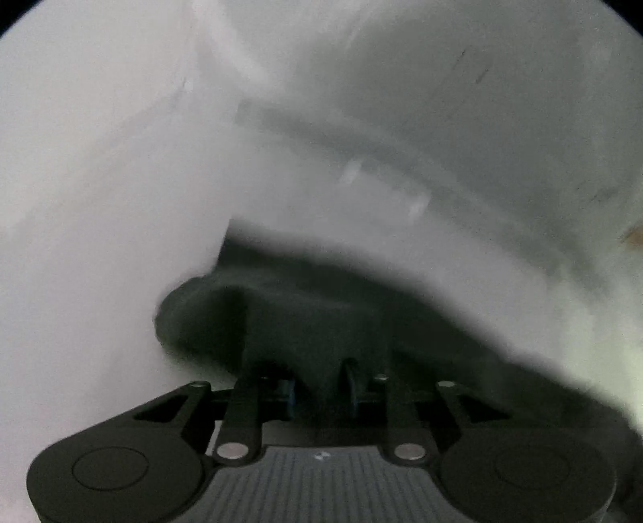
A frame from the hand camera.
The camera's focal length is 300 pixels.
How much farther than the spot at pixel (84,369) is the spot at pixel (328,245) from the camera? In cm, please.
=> About 12.1 centimeters.
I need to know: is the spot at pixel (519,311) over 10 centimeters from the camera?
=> Yes.
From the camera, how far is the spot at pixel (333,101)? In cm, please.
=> About 36.2 centimeters.
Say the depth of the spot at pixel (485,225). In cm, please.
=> About 38.2 centimeters.
